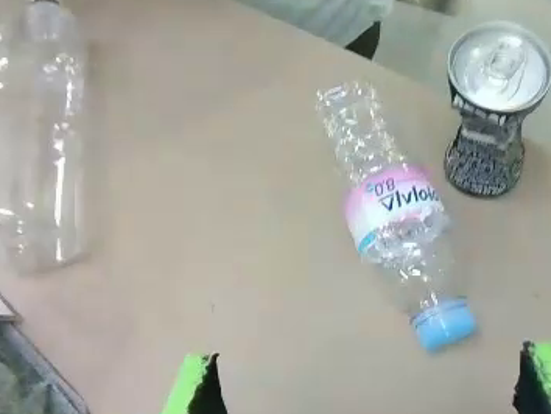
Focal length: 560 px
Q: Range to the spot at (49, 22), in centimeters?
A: Roughly 48.6 centimeters.
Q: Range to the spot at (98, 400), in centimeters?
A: Roughly 33.4 centimeters.
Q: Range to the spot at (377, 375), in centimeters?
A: Roughly 30.5 centimeters.
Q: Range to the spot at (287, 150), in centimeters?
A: Roughly 37.8 centimeters.
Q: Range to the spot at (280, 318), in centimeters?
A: Roughly 33.1 centimeters.
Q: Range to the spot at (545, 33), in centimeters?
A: Roughly 140.0 centimeters.
